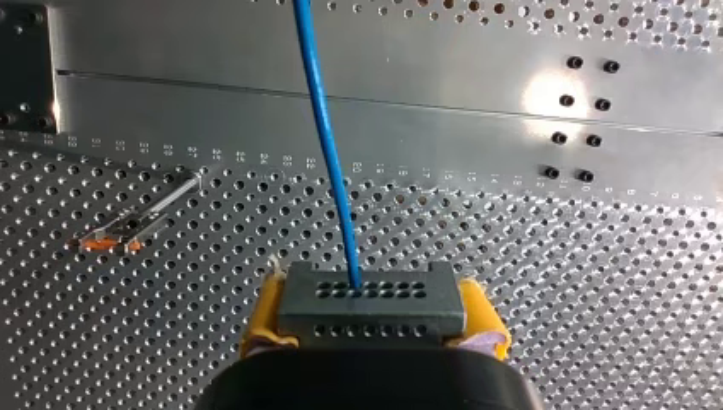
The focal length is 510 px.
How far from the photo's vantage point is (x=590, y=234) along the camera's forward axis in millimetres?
461

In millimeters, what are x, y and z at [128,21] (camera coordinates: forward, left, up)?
(404, 184, 155)

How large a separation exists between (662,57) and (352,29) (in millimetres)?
251

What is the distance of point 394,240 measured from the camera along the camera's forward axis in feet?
1.526

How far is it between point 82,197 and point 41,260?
7.4 cm

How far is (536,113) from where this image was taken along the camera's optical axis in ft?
1.405

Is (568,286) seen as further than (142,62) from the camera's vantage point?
Yes

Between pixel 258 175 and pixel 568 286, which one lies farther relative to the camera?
pixel 568 286

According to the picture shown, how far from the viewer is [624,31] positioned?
16.12 inches

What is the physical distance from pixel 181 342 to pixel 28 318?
14.3 centimetres

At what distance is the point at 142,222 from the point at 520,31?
0.315 m

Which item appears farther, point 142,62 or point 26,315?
point 26,315

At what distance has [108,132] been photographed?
0.431m

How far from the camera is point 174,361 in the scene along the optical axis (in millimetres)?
501

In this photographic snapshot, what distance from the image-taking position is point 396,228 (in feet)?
1.504

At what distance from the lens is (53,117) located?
42.2cm

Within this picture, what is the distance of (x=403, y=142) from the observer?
435 mm

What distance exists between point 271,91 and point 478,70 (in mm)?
170

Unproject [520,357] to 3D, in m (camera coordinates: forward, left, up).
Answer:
(0.500, -0.153, -0.134)

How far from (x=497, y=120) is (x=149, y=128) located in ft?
0.953

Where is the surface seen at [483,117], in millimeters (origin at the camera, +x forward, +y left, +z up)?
(429, -100, 85)
